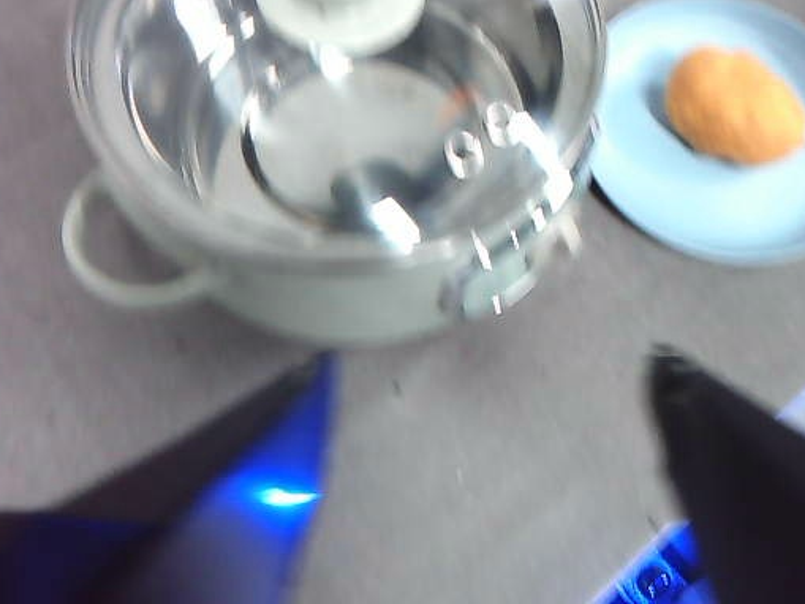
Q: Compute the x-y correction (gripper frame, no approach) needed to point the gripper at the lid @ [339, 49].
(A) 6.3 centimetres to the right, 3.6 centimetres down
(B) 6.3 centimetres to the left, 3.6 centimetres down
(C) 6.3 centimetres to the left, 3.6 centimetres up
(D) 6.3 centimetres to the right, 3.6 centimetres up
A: C
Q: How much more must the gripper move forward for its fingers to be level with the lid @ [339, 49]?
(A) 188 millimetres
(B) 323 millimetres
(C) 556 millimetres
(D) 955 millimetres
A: A
